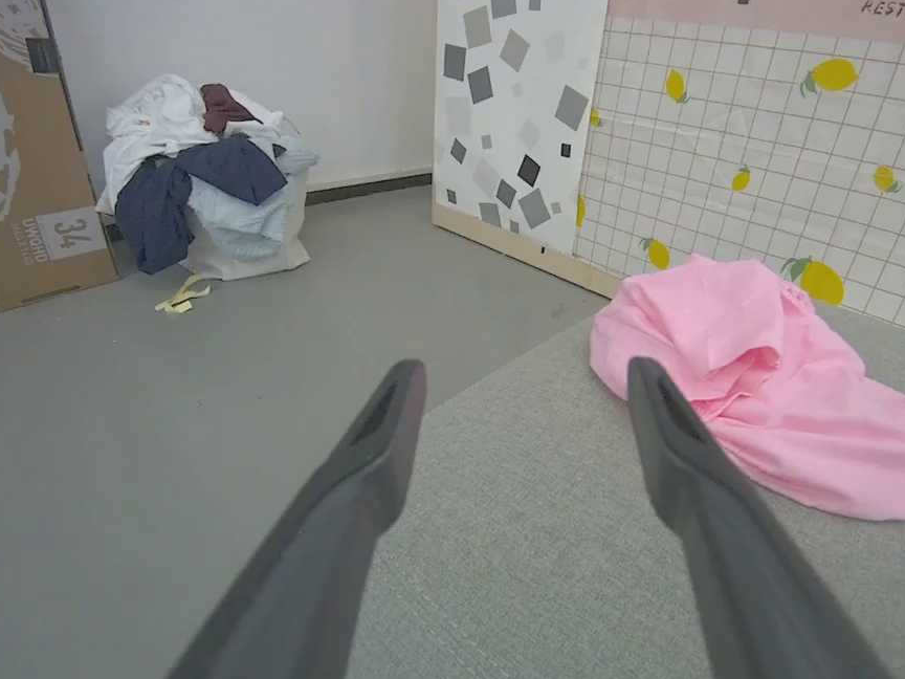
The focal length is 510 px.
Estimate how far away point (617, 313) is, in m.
0.38
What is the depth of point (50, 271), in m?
1.17
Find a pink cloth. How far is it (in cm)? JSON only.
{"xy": [863, 450], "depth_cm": 28.7}
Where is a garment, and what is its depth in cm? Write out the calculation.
Position in the image: (225, 161)
Opposite edges: (124, 237), (255, 145)
Span in the image = sqrt((255 - 124)^2 + (237 - 145)^2) = 160 px
Real span ≈ 36.5 cm
Distance = focal length * real span / span in the image = 510 * 36.5 / 160 = 116.3 cm
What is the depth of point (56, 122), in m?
1.04
